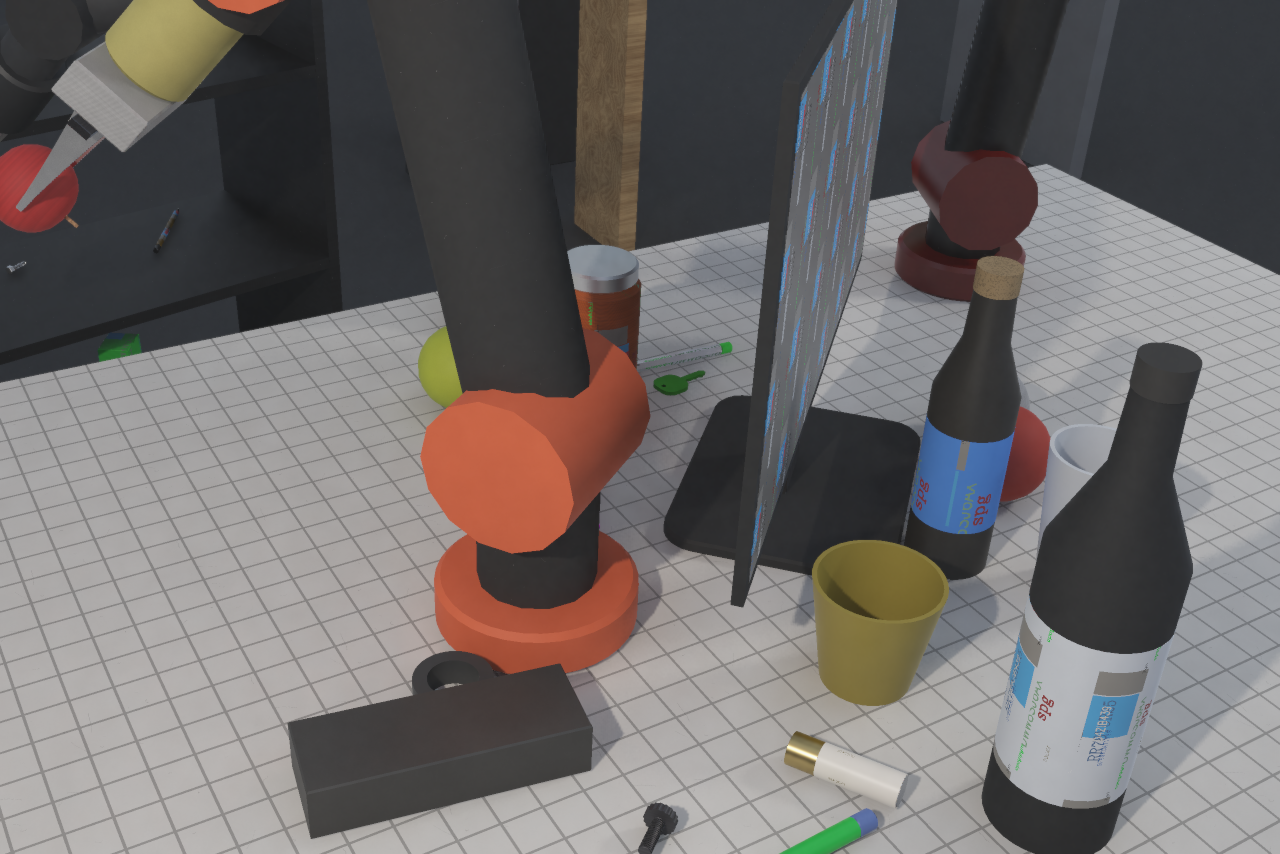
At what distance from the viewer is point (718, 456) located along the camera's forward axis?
1.14 meters

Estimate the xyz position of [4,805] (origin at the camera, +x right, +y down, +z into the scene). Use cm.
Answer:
(-35.6, 21.2, 81.7)

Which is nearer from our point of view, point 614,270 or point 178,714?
point 178,714

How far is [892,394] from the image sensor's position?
49.51 inches

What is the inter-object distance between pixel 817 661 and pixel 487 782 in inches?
9.51

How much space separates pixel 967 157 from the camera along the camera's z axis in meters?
1.36

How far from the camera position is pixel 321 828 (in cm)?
80.4

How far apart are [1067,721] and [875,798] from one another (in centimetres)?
12.9

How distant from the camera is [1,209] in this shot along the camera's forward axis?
96.8cm

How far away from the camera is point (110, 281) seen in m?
1.86

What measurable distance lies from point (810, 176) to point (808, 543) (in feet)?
1.08

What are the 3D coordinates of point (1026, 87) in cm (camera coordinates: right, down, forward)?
(35.3, -31.0, 133.3)

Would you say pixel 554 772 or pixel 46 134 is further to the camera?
pixel 46 134

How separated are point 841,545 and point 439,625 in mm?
266

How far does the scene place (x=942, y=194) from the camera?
1364 millimetres

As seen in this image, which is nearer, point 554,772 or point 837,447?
point 554,772

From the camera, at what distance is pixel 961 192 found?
4.475 ft
